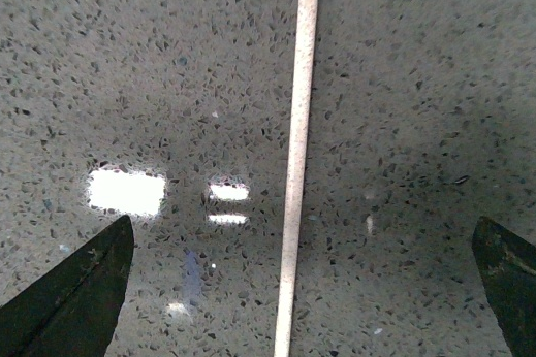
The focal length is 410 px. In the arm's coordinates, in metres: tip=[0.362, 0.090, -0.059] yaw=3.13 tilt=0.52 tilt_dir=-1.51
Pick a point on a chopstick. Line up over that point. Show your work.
Chopstick: at (303, 89)
Where the gripper would land: (289, 201)
Error right in the picture ≈ 0.004 m
Error up in the picture ≈ 0.037 m
Picture right, in the arm's axes = (cos(yaw), sin(yaw)) = (cos(3.13), sin(3.13)) = (-1.000, 0.012)
Picture up, in the arm's axes = (-sin(yaw), cos(yaw)) = (-0.012, -1.000)
Move = error right * picture right + error up * picture up = 0.004 * (-1.000, 0.012) + 0.037 * (-0.012, -1.000) = (-0.004, -0.037) m
Goal = tip + move = (0.362, 0.090) + (-0.004, -0.037) = (0.358, 0.053) m
Length of the move = sqrt((-0.004)^2 + (-0.037)^2) = 0.037 m
Lined up to begin with (within 0.02 m)? 0.037 >= 0.02, so no
